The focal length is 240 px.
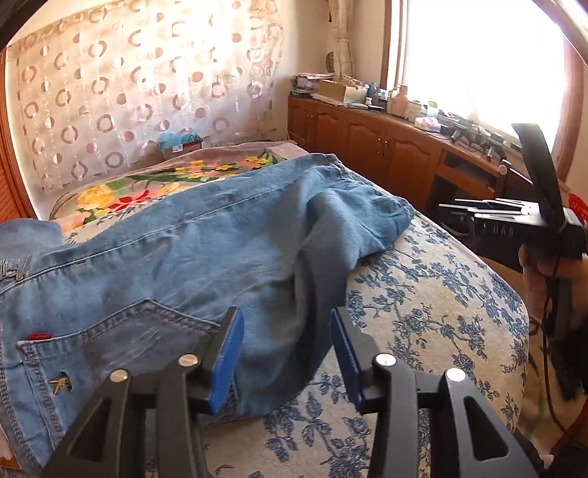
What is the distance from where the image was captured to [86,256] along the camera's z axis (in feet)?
0.554

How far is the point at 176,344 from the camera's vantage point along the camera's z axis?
5.11 inches

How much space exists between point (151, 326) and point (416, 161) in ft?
4.616

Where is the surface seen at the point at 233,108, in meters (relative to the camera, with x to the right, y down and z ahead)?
(-0.497, -1.100, 1.787)

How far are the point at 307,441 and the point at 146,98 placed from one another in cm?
206.8

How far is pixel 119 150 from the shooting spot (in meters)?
1.448

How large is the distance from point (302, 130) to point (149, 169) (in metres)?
1.386

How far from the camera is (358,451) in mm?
111

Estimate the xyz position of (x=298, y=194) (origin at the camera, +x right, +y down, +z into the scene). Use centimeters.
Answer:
(0.5, -5.1, 27.9)

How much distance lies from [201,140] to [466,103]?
6.422 feet

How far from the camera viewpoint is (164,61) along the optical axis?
1263mm

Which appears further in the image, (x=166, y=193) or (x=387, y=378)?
(x=166, y=193)

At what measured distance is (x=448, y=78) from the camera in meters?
1.174

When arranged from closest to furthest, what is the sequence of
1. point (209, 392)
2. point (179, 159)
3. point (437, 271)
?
point (209, 392) → point (437, 271) → point (179, 159)

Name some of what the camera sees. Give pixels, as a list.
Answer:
- window (477, 62)

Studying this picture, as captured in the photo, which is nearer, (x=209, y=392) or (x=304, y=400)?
(x=209, y=392)

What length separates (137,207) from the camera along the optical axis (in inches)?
12.78

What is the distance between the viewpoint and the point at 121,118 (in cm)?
132.5
